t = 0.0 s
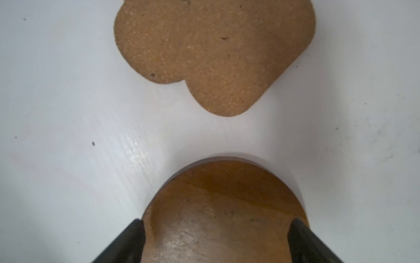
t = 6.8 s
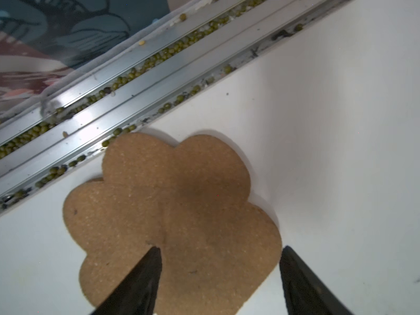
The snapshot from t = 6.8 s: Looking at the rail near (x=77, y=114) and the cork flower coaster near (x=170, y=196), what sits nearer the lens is the cork flower coaster.
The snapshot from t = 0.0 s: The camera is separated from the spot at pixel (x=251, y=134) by 0.12 m.
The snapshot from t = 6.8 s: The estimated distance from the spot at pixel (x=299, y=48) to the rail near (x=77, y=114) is 0.17 m.
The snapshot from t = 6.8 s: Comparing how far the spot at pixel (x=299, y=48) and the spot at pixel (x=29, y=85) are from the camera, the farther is the spot at pixel (x=29, y=85).
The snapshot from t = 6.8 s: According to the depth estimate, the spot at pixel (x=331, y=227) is 0.12 m from the camera.
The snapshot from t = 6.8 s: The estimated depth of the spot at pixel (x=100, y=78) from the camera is 0.15 m.
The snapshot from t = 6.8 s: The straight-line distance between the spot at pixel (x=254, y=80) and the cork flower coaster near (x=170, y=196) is 0.08 m.
